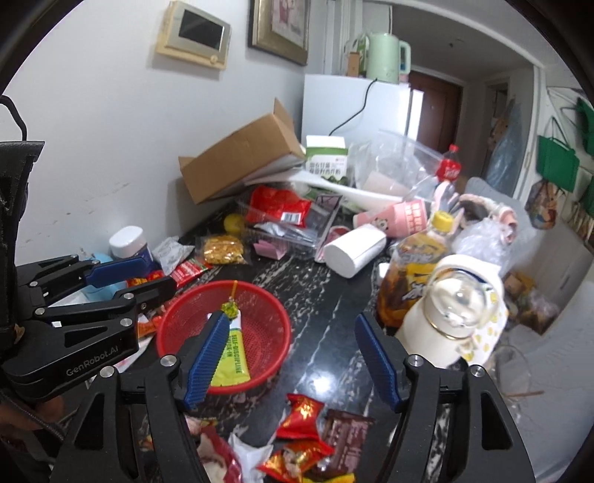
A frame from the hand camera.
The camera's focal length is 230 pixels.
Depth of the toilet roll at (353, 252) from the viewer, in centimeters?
I'd estimate 42.0 cm.
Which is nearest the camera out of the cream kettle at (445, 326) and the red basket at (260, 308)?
It looks like the cream kettle is nearer.
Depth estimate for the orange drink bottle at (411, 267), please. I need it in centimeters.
27.5 cm or so.
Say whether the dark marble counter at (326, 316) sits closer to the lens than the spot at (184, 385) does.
no
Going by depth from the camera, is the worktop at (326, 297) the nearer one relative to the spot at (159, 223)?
yes
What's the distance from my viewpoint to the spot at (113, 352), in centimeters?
Roughly 7.5 cm from the viewpoint.
